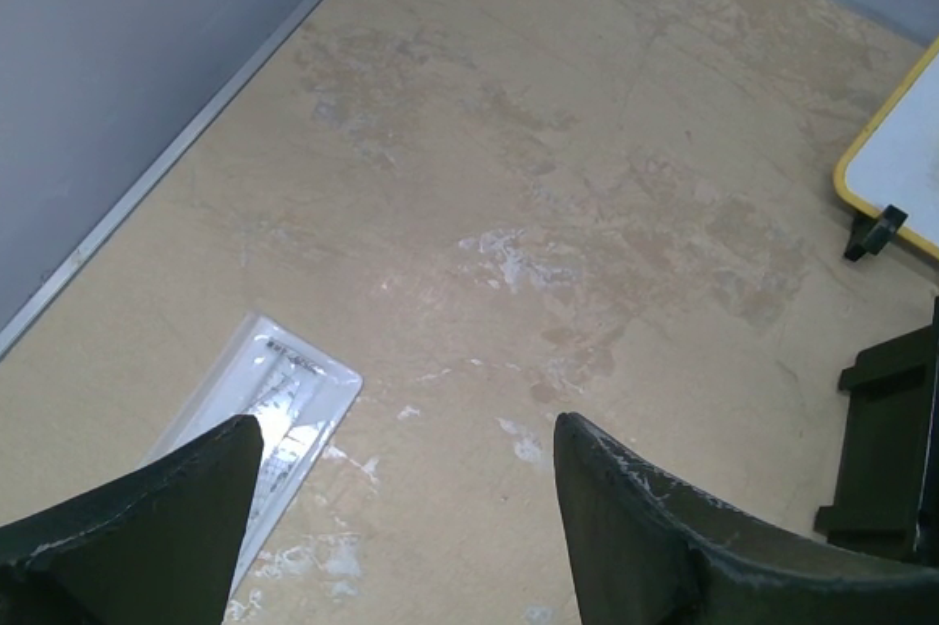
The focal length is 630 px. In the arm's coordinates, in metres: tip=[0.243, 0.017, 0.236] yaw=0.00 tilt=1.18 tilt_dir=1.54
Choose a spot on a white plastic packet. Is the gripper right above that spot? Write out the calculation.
White plastic packet: at (267, 374)
Going straight down, the gripper lands at: (392, 501)
Offset right in the image ≈ -0.074 m
Offset up in the image ≈ 0.071 m
Image right, in the arm's axes = (cos(yaw), sin(yaw)) = (cos(0.00), sin(0.00)) = (1.000, 0.000)
Image up, in the arm's axes = (-sin(yaw), cos(yaw)) = (0.000, 1.000)
Move = offset right * image right + offset up * image up = -0.074 * (1.000, 0.000) + 0.071 * (0.000, 1.000) = (-0.074, 0.071) m
Goal = tip + move = (0.243, 0.017) + (-0.074, 0.071) = (0.169, 0.088) m
Length of the move = sqrt((-0.074)^2 + 0.071^2) = 0.103 m
Lined up (within 0.02 m)? 0.103 >= 0.02, so no
